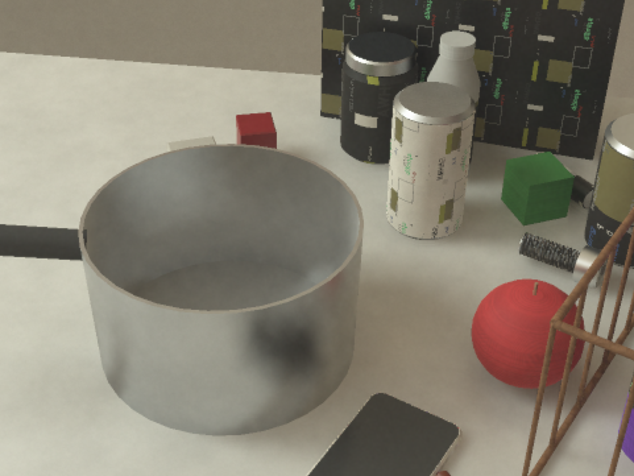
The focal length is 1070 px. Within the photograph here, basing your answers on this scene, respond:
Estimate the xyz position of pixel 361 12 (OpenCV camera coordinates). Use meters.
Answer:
(0.042, -0.211, 1.005)

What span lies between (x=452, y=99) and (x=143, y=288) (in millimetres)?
294

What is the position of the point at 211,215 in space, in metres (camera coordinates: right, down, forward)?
(-0.085, -0.018, 0.864)

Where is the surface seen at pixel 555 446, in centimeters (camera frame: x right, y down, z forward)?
(16.1, 14.1, 73.4)

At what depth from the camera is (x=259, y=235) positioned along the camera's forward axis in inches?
34.42

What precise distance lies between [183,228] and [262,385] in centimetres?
19.3

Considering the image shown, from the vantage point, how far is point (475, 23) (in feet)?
3.212

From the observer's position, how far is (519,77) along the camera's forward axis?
39.27 inches

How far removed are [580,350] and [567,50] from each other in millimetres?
327

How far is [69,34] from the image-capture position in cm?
267.5

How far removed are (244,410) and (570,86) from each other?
45.9cm

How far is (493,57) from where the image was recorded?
3.260 feet

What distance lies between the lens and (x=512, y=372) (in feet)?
2.464

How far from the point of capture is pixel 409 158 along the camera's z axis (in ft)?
2.878

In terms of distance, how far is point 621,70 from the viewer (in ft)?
8.345

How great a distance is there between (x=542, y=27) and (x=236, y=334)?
0.451 metres

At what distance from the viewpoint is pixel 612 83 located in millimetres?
2493

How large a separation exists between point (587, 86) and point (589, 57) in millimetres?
29
